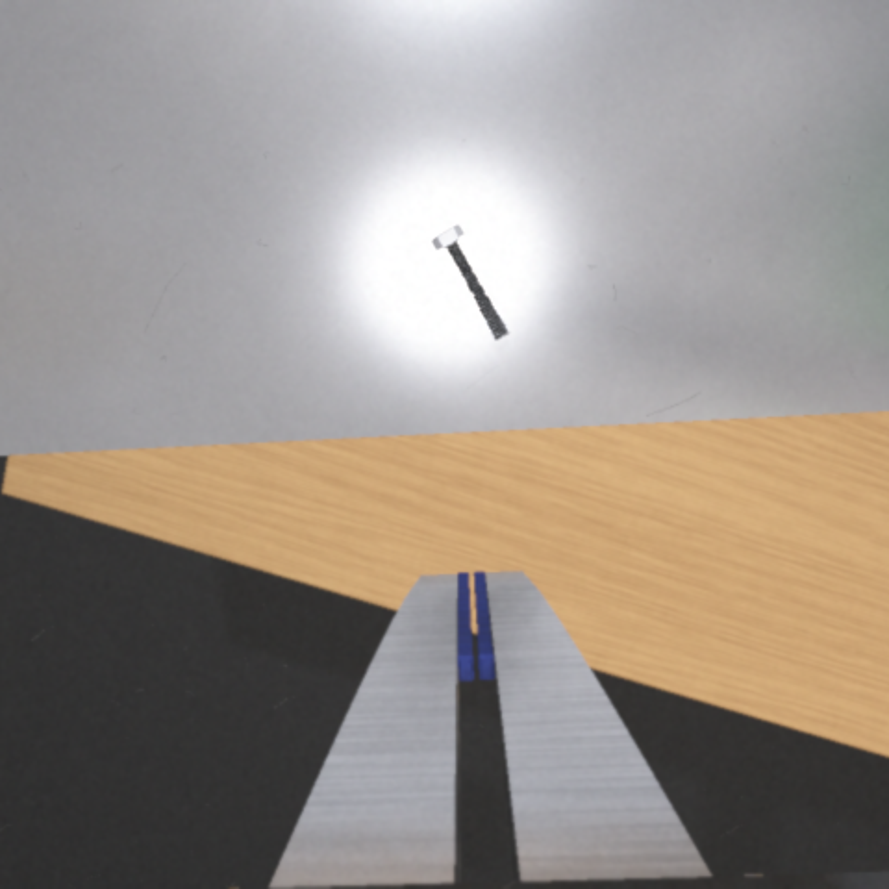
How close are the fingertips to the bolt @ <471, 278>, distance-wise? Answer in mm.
~181 mm.
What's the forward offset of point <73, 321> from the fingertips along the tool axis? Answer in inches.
~6.8 in.
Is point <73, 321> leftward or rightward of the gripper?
Left.
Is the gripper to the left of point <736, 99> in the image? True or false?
True.
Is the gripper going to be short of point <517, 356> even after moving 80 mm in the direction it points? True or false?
True.
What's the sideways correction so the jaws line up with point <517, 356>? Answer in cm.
Right 2.4 cm.
